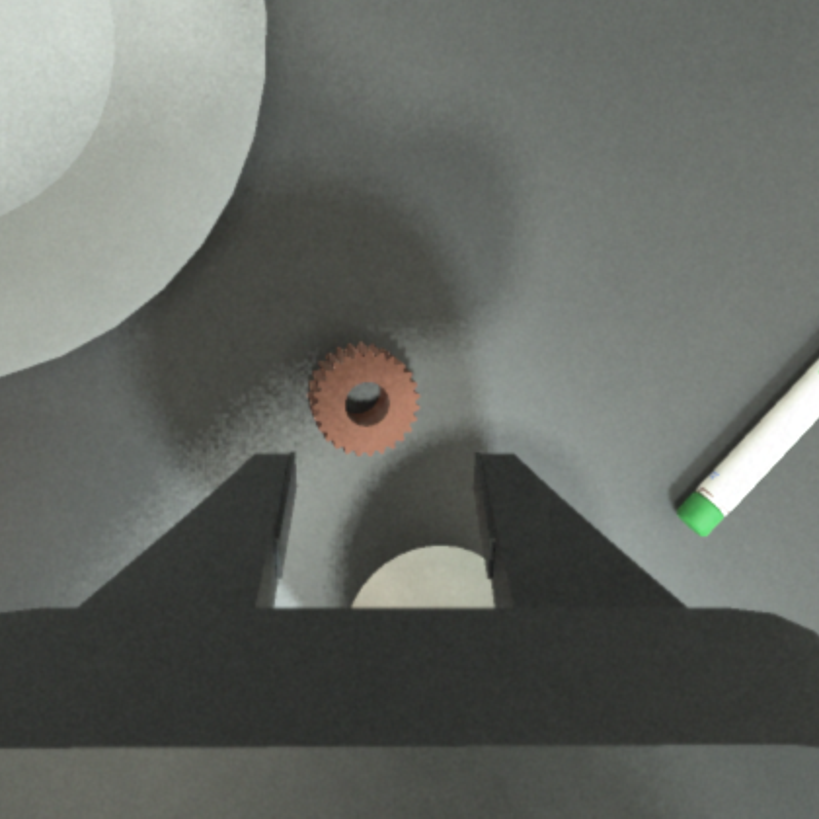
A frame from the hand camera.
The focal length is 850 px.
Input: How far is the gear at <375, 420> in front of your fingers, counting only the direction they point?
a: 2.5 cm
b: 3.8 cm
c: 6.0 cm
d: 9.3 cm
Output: d
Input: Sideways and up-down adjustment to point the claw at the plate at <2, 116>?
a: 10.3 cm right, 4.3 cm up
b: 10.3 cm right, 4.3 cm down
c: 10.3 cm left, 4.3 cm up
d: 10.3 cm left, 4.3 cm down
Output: c
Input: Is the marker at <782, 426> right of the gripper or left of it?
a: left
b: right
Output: b
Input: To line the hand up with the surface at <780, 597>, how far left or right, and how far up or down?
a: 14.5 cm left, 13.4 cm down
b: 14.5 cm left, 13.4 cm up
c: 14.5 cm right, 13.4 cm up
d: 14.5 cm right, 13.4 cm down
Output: d
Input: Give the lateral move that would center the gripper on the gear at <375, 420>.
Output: 0.4 cm left
